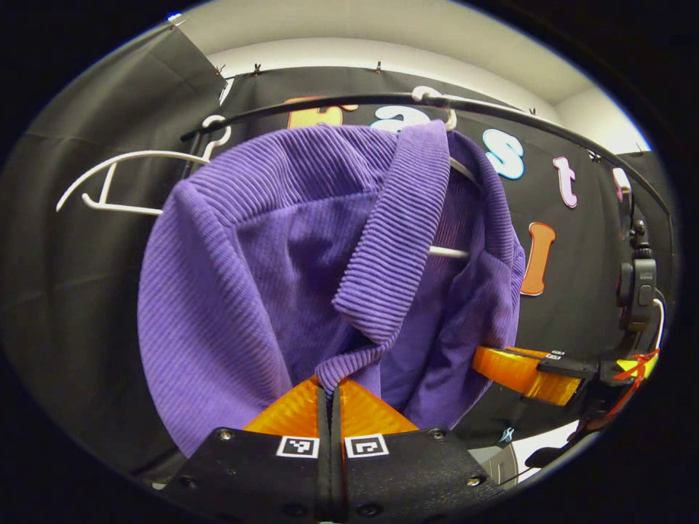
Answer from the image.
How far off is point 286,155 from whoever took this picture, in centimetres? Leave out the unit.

11.9

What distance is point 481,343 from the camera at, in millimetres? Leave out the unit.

174

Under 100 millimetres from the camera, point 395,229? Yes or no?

no

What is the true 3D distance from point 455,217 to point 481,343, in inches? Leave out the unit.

5.2

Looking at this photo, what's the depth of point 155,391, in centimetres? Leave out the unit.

7.0

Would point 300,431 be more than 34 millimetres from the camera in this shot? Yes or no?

yes

